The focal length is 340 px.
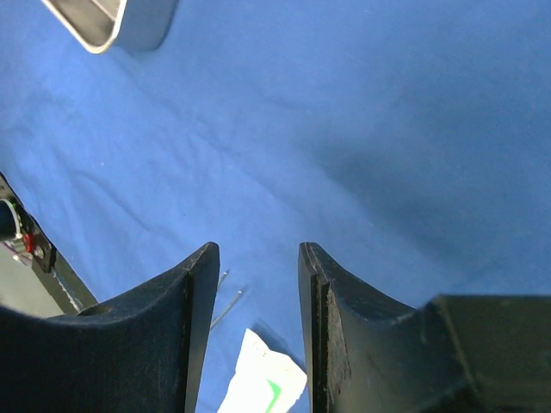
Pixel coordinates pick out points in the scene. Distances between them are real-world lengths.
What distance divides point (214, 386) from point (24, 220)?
390 millimetres

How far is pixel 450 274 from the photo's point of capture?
0.589 ft

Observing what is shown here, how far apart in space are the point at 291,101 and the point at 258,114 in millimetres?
26

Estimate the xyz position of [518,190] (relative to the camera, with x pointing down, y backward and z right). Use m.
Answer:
(-0.009, -0.155, 0.112)

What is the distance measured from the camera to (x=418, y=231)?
184 millimetres

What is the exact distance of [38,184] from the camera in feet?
1.427

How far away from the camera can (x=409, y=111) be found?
174mm

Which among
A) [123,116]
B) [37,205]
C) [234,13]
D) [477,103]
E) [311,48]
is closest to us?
[477,103]

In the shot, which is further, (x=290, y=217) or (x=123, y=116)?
(x=123, y=116)

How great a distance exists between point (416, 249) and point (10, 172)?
545 mm

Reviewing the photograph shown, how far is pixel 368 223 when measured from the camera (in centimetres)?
19.9

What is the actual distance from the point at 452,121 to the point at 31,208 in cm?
52.2

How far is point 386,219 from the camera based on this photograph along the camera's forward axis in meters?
0.193

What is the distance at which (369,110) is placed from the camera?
185 mm

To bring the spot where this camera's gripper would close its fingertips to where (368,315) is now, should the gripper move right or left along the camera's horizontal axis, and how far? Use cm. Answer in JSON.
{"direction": "right", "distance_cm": 2.6}

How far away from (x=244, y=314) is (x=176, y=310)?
203 millimetres

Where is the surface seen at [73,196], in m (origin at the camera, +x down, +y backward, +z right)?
(-0.015, -0.389, -0.234)

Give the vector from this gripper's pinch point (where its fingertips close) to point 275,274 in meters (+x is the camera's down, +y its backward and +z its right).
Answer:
(0.031, -0.098, 0.008)

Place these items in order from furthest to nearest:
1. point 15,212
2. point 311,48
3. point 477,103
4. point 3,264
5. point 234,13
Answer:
point 3,264 → point 15,212 → point 234,13 → point 311,48 → point 477,103

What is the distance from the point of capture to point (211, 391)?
324 millimetres

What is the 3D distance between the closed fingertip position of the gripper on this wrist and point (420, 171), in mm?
96

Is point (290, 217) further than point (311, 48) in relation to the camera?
Yes

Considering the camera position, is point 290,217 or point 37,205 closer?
point 290,217

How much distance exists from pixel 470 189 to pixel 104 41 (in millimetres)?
268

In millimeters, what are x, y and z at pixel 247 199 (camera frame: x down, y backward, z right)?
(-8, -247, -21)

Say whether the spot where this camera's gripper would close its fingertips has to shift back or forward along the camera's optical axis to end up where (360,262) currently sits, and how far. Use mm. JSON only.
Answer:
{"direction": "forward", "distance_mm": 59}

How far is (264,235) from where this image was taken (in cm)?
24.5
